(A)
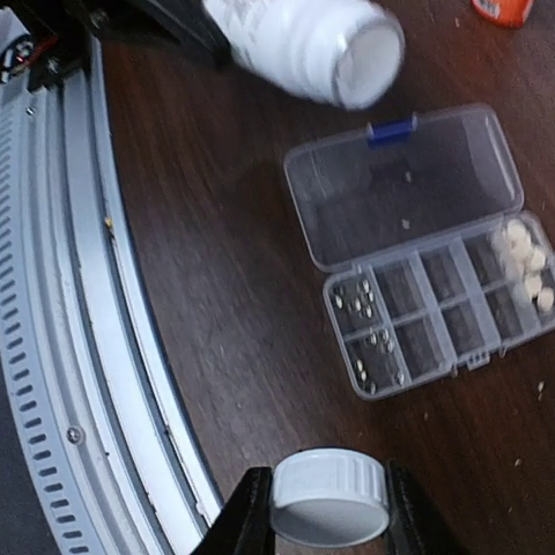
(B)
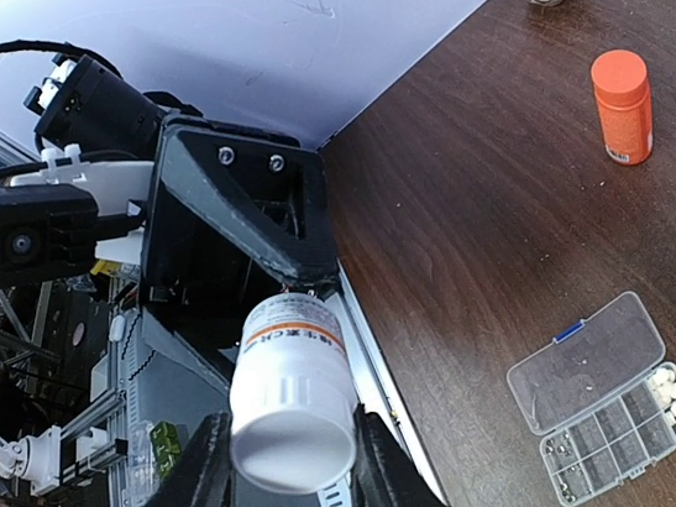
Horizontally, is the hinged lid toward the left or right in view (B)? Right.
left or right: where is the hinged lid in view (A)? Right.
